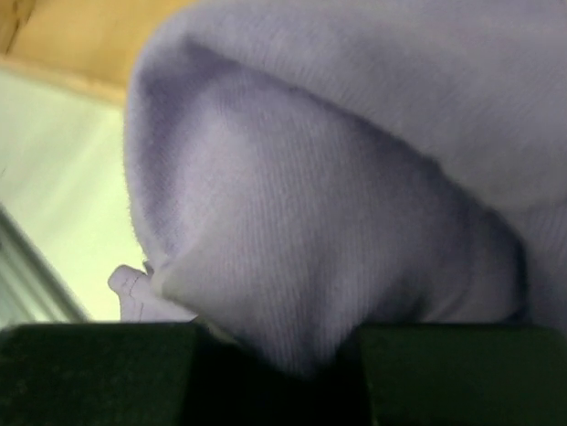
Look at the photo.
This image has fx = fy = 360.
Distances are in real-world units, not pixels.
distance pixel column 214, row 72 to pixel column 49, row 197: 56.6 cm.
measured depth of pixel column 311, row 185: 7.0 cm.
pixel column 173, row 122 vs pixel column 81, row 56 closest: Pixel column 173, row 122.
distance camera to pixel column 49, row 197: 53.8 cm.
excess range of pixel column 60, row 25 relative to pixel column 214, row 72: 50.0 cm.
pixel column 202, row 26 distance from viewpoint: 7.7 cm.
